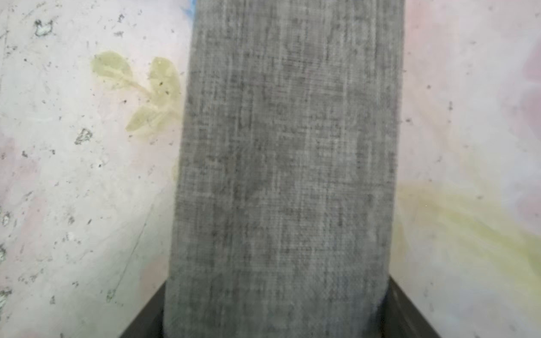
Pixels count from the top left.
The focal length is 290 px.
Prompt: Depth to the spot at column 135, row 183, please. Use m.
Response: 0.128 metres

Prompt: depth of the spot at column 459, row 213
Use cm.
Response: 9.9 centimetres

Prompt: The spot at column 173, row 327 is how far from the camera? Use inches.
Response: 2.8 inches

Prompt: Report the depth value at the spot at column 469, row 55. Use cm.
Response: 10.0 centimetres

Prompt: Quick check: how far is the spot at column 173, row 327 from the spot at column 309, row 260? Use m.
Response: 0.034 metres

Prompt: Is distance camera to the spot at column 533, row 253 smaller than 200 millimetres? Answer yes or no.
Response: yes

